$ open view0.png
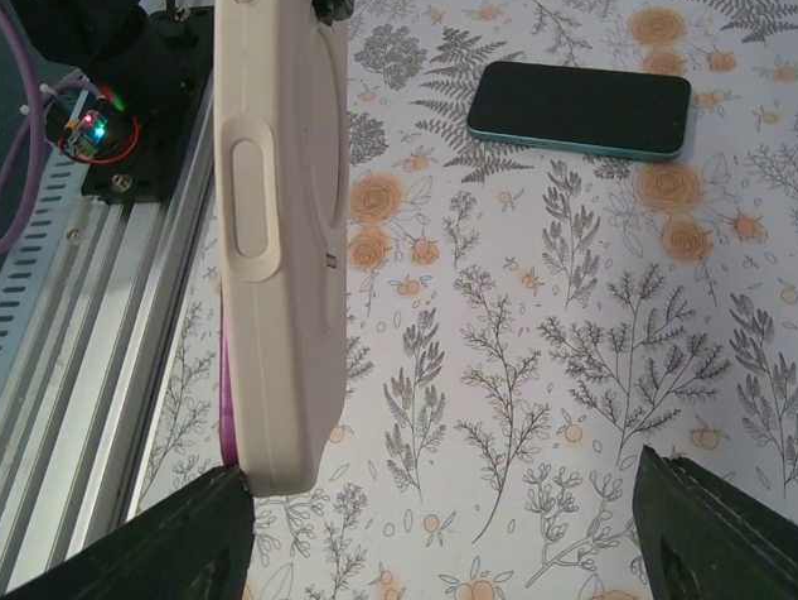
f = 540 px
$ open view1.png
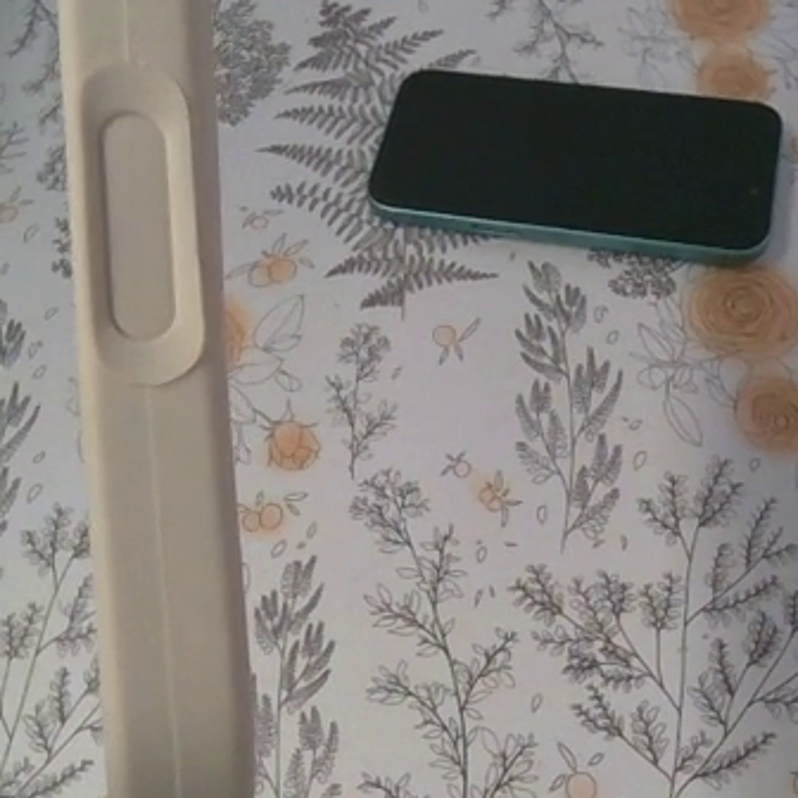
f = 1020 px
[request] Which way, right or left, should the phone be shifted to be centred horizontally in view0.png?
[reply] Left
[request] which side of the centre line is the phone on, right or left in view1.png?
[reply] Right
